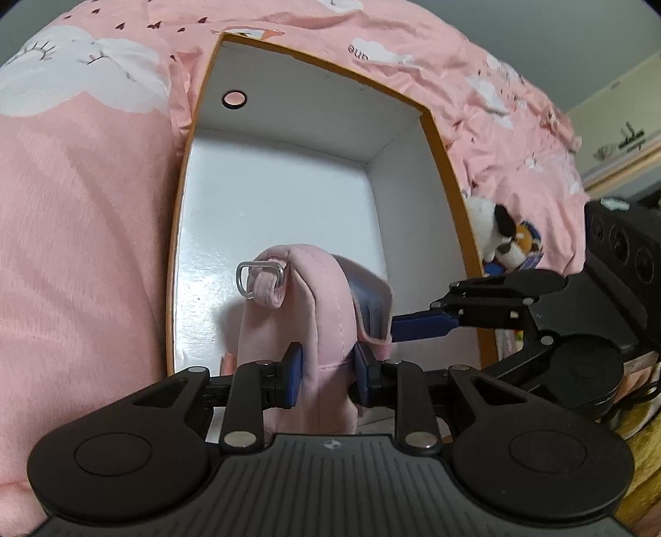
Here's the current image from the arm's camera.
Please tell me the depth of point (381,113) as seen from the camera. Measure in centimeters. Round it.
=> about 27 centimeters
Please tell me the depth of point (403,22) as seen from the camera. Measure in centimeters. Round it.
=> about 45 centimeters
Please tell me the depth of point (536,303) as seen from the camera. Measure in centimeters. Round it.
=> about 15 centimeters
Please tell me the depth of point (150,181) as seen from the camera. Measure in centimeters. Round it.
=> about 17 centimeters
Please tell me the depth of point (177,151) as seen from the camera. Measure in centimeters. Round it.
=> about 21 centimeters
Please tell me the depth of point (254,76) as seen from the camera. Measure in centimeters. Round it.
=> about 21 centimeters
